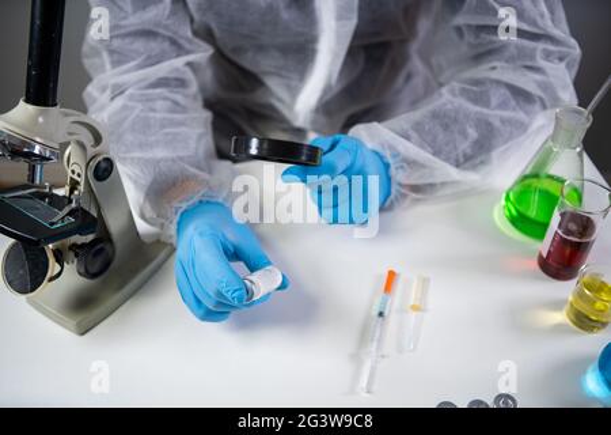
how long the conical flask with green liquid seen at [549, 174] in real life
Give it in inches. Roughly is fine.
6
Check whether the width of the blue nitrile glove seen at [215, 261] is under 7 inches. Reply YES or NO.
YES.
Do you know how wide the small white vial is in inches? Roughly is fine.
1
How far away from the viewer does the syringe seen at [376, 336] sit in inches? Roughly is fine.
33
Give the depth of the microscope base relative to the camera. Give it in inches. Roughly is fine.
34
